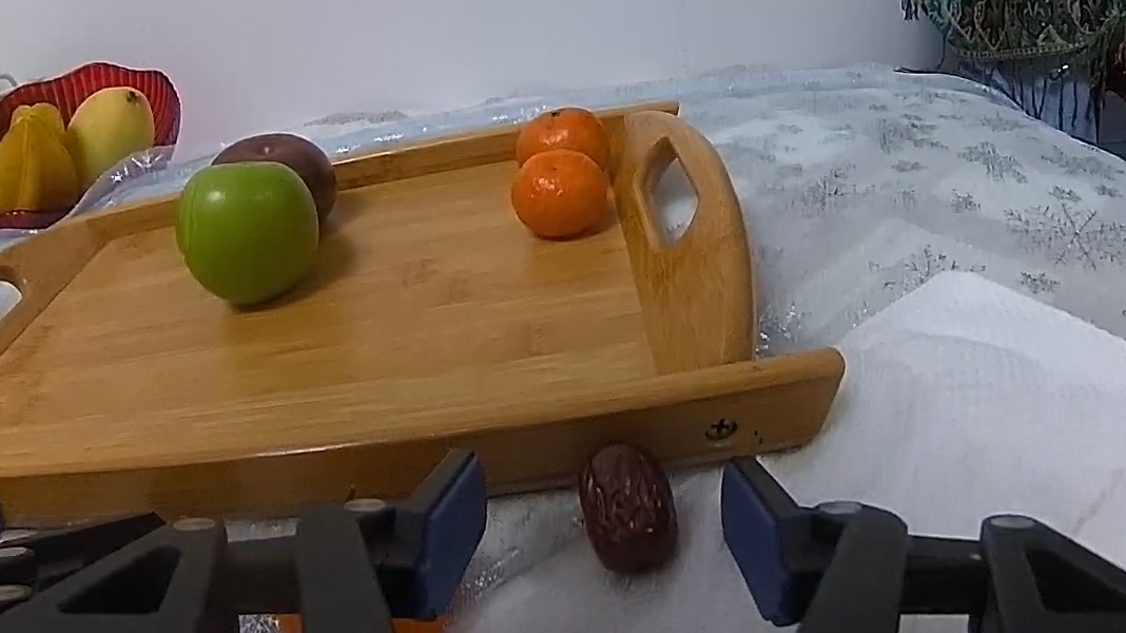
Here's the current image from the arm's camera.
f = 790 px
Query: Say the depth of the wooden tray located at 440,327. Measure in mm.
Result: About 261 millimeters.
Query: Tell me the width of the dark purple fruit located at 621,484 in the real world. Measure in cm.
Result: About 2.0 centimeters.
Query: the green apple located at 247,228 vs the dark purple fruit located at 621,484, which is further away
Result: The green apple.
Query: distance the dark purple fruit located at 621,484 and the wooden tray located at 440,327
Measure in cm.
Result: About 11.1 centimeters.
